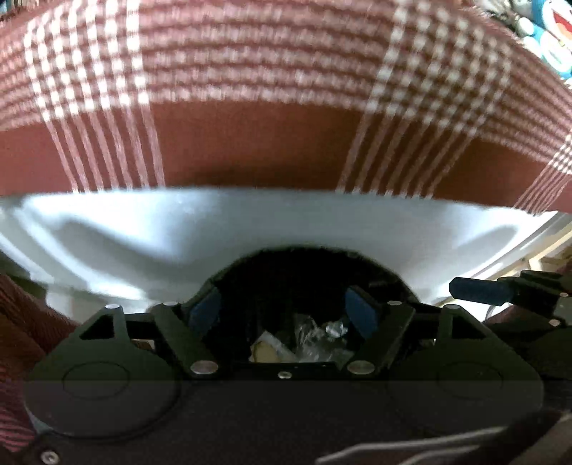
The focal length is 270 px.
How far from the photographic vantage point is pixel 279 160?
173 mm

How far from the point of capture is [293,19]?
0.096 metres

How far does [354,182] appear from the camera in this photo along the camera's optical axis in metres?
0.192

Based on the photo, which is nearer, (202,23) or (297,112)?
(202,23)

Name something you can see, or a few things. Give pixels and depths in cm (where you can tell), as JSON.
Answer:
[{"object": "blue cartoon toy", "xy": [550, 29]}, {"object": "white tray", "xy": [250, 222], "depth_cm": 30.8}, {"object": "beige scrap", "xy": [264, 353]}]

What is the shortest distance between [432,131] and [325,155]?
0.246 ft

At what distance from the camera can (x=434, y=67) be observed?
0.110 m

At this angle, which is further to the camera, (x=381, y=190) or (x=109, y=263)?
(x=109, y=263)

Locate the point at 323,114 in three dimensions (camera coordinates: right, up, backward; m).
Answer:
(0.023, 0.063, -0.143)

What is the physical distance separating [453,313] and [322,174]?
0.129 m

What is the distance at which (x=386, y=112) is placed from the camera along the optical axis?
0.140 meters

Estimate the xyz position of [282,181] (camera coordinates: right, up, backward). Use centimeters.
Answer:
(-0.1, 3.1, -18.8)

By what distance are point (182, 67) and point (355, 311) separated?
15.4 centimetres

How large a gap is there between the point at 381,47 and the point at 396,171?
0.097m

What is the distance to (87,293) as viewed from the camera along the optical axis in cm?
59.0

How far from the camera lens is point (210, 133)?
150mm

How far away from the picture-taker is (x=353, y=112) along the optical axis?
5.57 inches

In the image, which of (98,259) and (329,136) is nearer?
(329,136)
